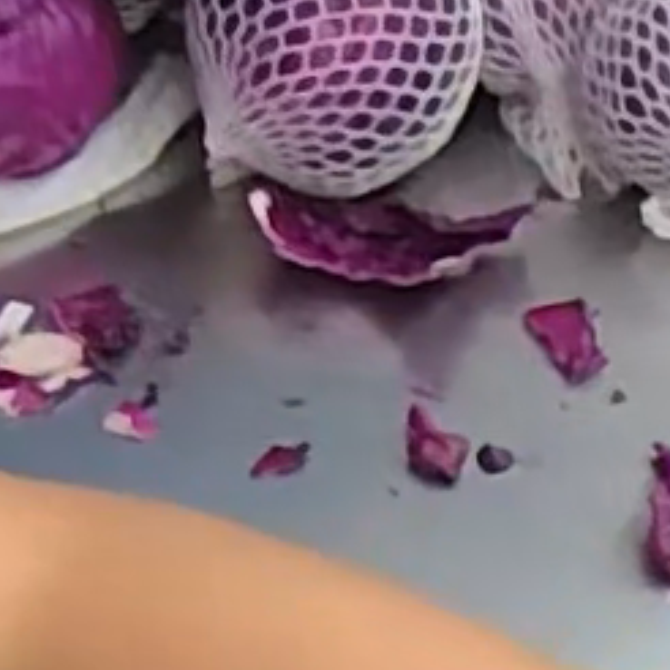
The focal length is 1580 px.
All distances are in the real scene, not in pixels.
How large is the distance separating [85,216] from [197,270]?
6.1 cm

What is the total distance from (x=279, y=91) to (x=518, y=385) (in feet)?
0.564

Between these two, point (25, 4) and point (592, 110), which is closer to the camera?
point (25, 4)

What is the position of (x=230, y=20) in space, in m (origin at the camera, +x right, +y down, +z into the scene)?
(-0.048, -0.144, 0.718)

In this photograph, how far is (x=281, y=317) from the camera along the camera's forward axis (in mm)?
745

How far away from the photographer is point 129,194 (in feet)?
2.576

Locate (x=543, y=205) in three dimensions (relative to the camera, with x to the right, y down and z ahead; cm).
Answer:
(10.5, -6.5, 78.6)

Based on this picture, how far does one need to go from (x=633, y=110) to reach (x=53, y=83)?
271 mm

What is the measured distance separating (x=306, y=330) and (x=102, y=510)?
0.361 m

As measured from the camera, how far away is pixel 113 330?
708mm

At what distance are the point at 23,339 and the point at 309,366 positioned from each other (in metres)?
0.125

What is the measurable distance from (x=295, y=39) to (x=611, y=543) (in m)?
0.264

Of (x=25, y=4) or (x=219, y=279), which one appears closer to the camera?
(x=25, y=4)

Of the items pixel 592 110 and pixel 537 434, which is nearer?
pixel 537 434

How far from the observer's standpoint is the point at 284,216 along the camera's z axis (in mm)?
756

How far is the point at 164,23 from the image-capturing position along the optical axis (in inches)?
34.64

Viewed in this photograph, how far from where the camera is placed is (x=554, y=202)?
30.95 inches

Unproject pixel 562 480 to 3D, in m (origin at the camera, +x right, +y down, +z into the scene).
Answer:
(0.095, 0.061, 0.656)

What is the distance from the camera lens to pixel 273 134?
2.364 feet

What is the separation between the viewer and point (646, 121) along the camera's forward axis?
743 mm

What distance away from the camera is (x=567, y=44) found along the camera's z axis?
78.7 centimetres
